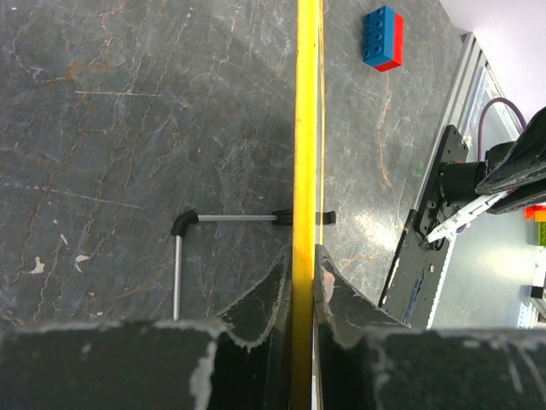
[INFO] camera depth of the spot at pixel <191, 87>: 0.321 meters.
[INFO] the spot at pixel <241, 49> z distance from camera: 0.351 meters.
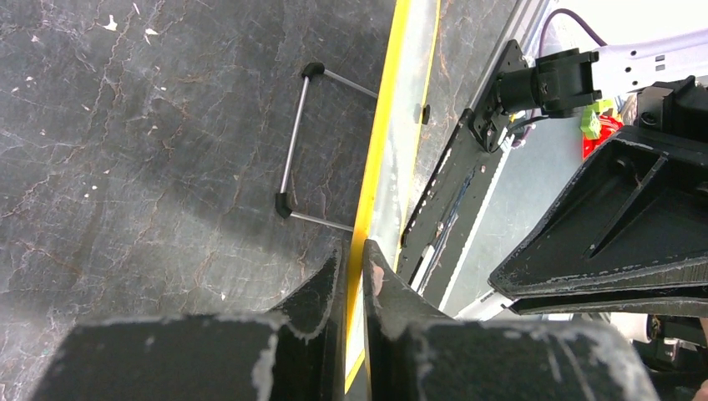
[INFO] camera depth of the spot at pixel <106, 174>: 0.260 meters.
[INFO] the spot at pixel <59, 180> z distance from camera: 0.244 meters.
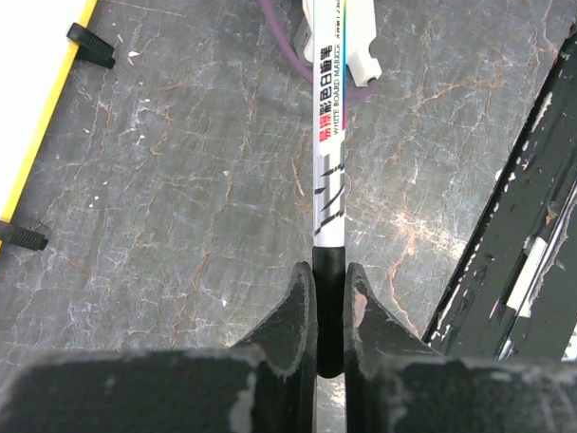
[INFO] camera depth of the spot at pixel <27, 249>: 0.344 meters.
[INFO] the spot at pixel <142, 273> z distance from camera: 0.342 meters.
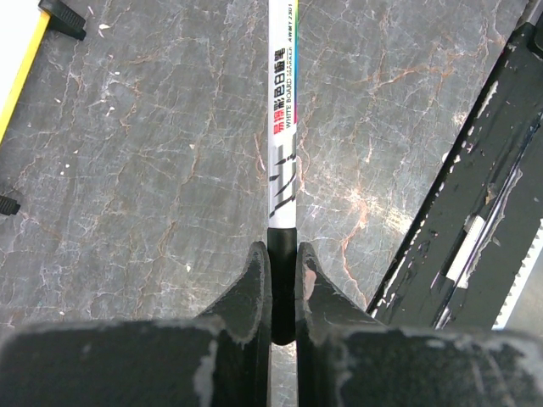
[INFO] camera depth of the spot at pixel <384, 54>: 0.352 meters.
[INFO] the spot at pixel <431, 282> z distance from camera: 0.344 meters.
